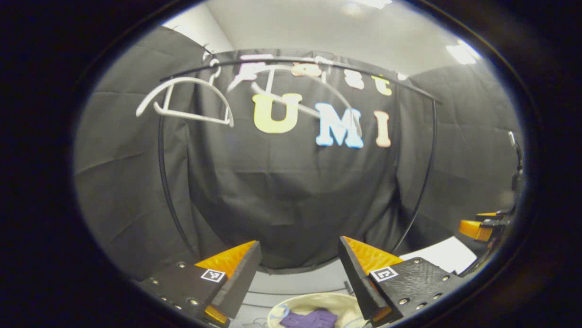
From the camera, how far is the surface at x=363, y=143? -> approximately 39.3 in
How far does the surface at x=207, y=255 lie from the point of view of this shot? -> approximately 32.9 in
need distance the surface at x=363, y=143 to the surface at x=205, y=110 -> approximately 46.2 in
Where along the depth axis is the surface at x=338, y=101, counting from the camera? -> approximately 38.4 in
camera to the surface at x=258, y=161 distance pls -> approximately 36.1 in
